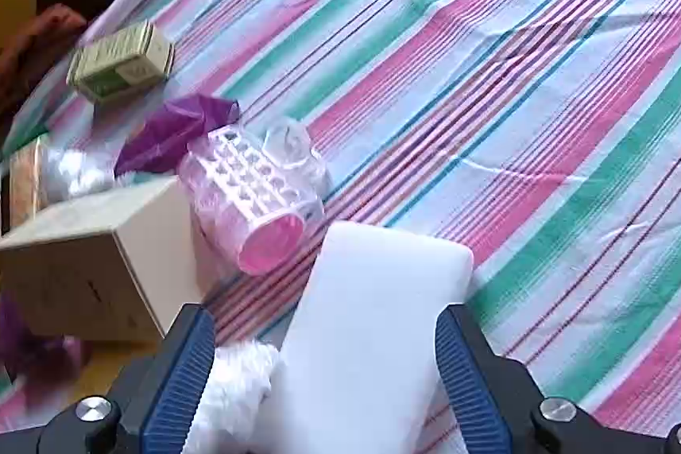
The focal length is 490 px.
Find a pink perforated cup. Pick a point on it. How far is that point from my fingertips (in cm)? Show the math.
Where the fingertips would meet: pixel (327, 318), depth ≈ 12.9 cm
Pink perforated cup: pixel (256, 205), depth ≈ 19.3 cm
Ahead = object depth - fingertip depth = 19.3 - 12.9 = 6.4 cm
Right of the fingertips ≈ -2.8 cm
Down from the fingertips ≈ -2.8 cm
Straight-line distance = √(ahead² + right² + down²) = √(6.4² + (-2.8)² + (-2.8)²) = 7.5 cm
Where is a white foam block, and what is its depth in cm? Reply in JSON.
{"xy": [366, 358], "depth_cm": 15.8}
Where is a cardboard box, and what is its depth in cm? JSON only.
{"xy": [97, 263], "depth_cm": 17.0}
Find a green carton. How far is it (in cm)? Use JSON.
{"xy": [120, 66], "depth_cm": 29.0}
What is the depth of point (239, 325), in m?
0.205
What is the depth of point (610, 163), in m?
0.172
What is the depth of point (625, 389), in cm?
13.2
